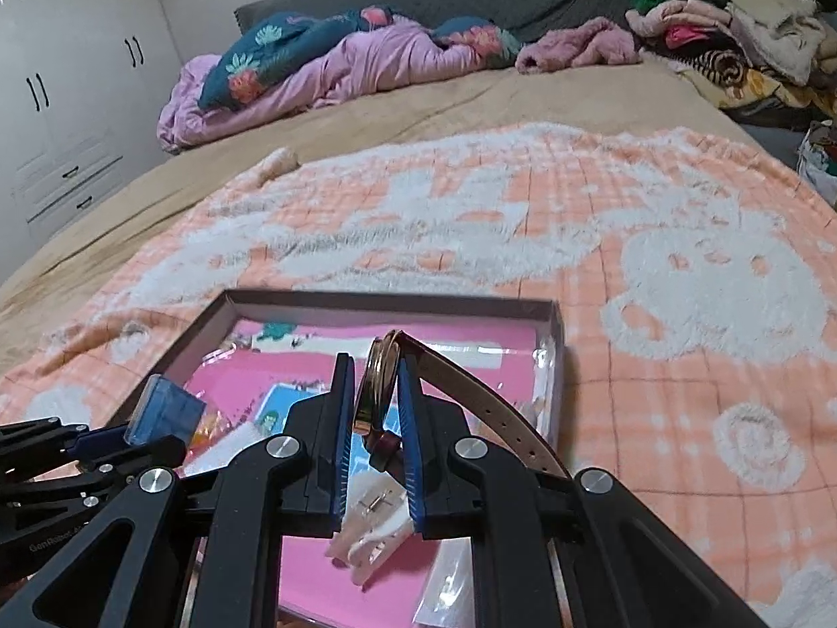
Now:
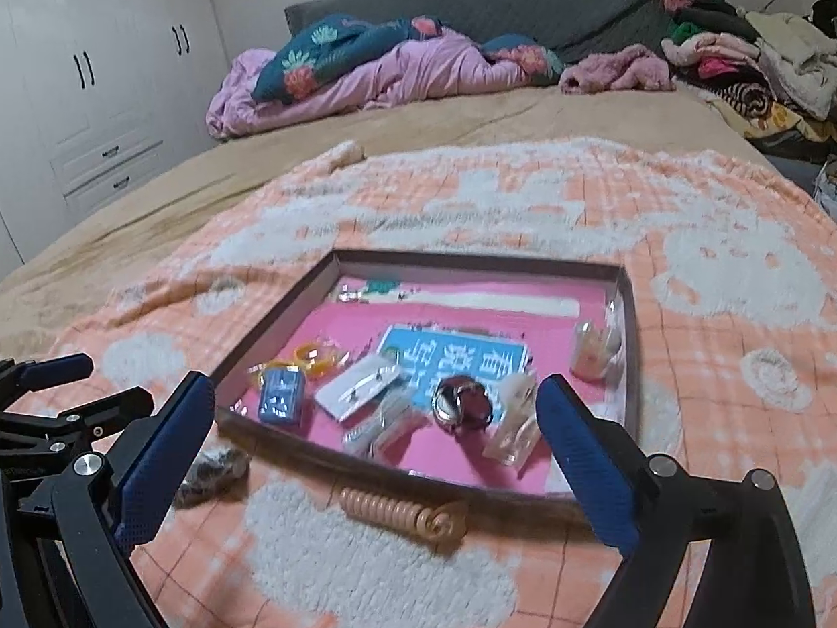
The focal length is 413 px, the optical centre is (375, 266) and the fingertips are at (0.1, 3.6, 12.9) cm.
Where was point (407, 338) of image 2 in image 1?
[290, 400]
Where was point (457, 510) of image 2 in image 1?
out of view
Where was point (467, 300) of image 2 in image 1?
[364, 348]
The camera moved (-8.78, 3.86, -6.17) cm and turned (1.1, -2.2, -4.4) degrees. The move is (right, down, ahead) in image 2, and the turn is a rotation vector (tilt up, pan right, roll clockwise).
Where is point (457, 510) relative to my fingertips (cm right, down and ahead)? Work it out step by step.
In image 1: out of view, so can't triangulate
Depth by eye ≈ 20.0 cm
Right of the camera ≈ 4.6 cm
Down from the camera ≈ 13.8 cm
From the fingertips = (right, down, depth) − fingertips = (4.6, 13.8, 20.0) − (0.1, 3.6, 12.9) = (4.5, 10.2, 7.1) cm
Would closing now pinch that exact spot? no
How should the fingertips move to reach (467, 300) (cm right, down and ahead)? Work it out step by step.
In image 1: (364, 348)
Lens distortion: small
With the camera's turn undone = (364, 348) rotated by (-1.1, 2.2, 4.4) degrees = (373, 356)
Shift in x = 373 − 467 = -94 px
Pixels from centre = 373 − 375 = -2 px
Depth = (focal length × move right − pixels from centre × move ahead) ÷ shift = (413 × (-8.78) − (-2) × (-6.17)) ÷ (-94) = (-3626.14 − 12.34) ÷ (-94) = -3638.48 ÷ (-94) = 38.7 cm
Right of the camera ≈ 8.8 cm
Down from the camera ≈ 3.3 cm
From the fingertips = (right, down, depth) − fingertips = (8.8, 3.3, 38.7) − (0.1, 3.6, 12.9) = (8.7, -0.3, 25.8) cm
Would closing now pinch that exact spot? no
